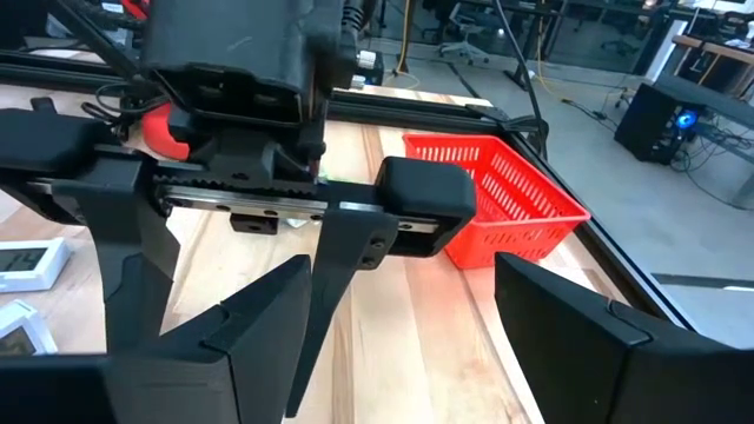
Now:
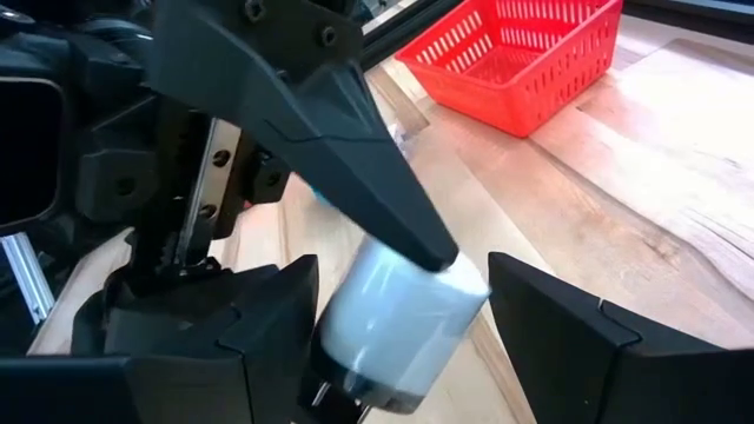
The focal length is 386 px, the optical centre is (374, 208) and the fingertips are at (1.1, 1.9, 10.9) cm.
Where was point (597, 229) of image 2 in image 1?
[477, 377]
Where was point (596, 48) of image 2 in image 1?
[544, 241]
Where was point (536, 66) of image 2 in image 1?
[504, 226]
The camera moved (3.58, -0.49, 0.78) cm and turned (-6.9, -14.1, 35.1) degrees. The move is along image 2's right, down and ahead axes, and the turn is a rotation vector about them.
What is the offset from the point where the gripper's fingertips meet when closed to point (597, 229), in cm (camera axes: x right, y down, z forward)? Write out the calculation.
In image 1: (477, 377)
Lens distortion: small
With the camera's turn undone = (477, 377) rotated by (6.9, 14.1, -35.1) degrees = (653, 218)
Parallax in x = 653 − 597 = 56 px
Pixels from centre = 653 − 374 = 279 px
Depth = (focal length × move right − pixels from centre × move ahead) ÷ parallax = (386 × 3.58 − 279 × 0.78) ÷ 56 = (1381.88 − 217.62) ÷ 56 = 1164.26 ÷ 56 = 20.8 cm
Right of the camera = (x − centre x) × depth ÷ focal length = (597 − 374) × 20.8 ÷ 386 = 12.0 cm
Down from the camera = (y − centre y) × depth ÷ focal length = (229 − 208) × 20.8 ÷ 386 = 1.1 cm
Offset = (right, down, depth) − fingertips = (12.0, 1.1, 20.8) − (1.1, 1.9, 10.9) = (10.9, -0.8, 9.9) cm
Between the fingers? no
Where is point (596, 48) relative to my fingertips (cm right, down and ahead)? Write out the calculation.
In image 1: (544, 241)
Lens distortion: small
With the camera's turn undone = (544, 241) rotated by (6.9, 14.1, -35.1) degrees = (642, 45)
Parallax in x = 642 − 596 = 46 px
Pixels from centre = 642 − 374 = 268 px
Depth = (focal length × move right − pixels from centre × move ahead) ÷ parallax = (386 × 3.58 − 268 × 0.78) ÷ 46 = (1381.88 − 209.04) ÷ 46 = 1172.84 ÷ 46 = 25.5 cm
Right of the camera ≈ 14.9 cm
Down from the camera ≈ -10.7 cm
Offset = (right, down, depth) − fingertips = (14.9, -10.7, 25.5) − (1.1, 1.9, 10.9) = (13.8, -12.6, 14.6) cm
Between the fingers? no
